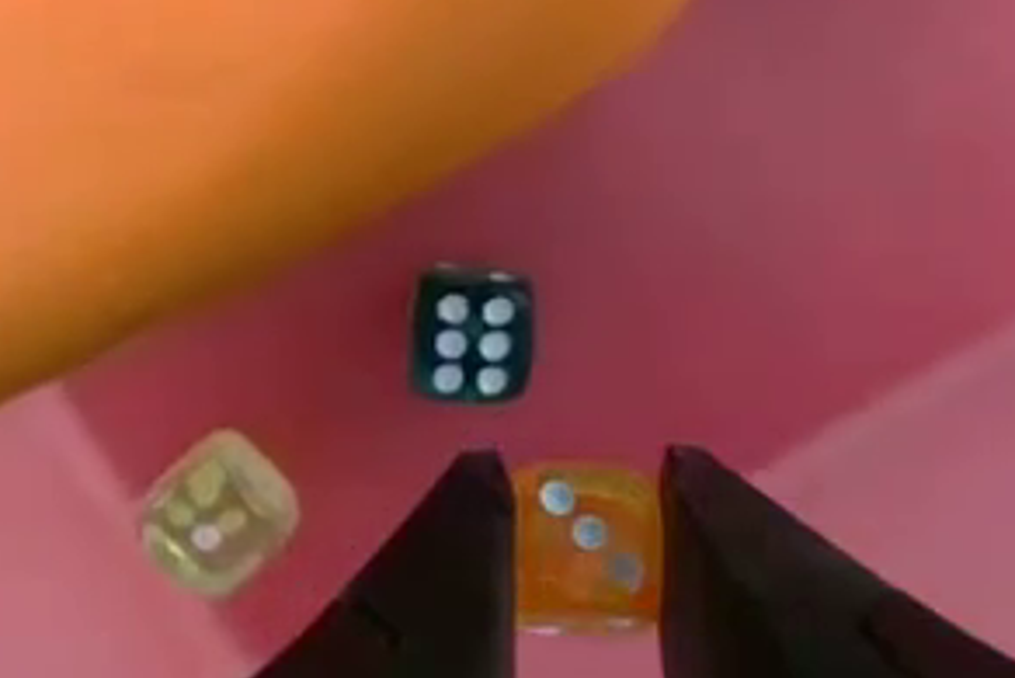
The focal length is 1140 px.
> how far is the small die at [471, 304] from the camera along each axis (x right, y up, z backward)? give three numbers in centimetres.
(-0.2, 0.1, -11.9)
